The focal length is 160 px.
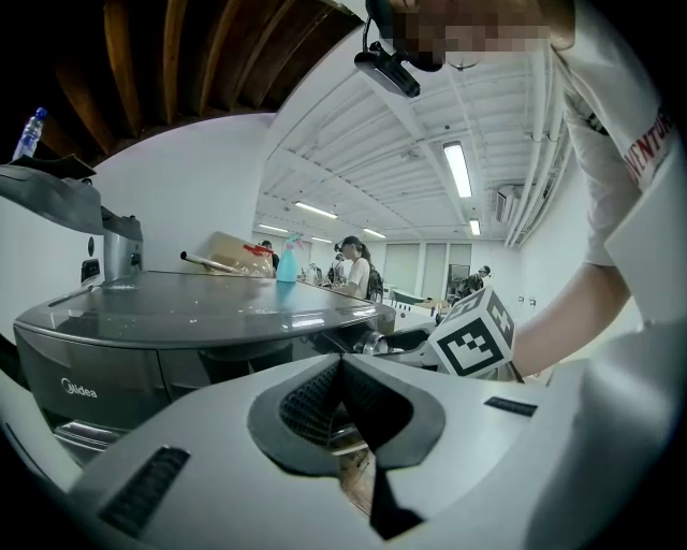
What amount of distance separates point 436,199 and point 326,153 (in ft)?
7.603

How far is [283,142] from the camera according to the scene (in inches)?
62.06

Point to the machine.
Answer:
[161,321]

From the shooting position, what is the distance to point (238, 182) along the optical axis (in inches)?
52.80

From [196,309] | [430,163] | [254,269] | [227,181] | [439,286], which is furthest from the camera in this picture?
[439,286]

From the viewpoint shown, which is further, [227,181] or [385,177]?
[385,177]

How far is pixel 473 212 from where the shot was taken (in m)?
2.930

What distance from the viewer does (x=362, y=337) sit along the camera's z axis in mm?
255

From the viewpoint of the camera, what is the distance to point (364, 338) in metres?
0.256

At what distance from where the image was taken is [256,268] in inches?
34.65

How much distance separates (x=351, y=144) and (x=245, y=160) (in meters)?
1.384

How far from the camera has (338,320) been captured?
0.231 m

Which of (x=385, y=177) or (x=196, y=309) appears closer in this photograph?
(x=196, y=309)

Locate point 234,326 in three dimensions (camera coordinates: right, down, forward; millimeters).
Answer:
(-115, 55, 153)

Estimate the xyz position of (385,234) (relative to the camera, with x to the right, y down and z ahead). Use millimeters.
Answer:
(1293, -1185, 4516)

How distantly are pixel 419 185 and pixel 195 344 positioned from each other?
3.351 metres

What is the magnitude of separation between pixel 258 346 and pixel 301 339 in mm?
49

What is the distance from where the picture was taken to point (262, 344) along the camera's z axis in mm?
142
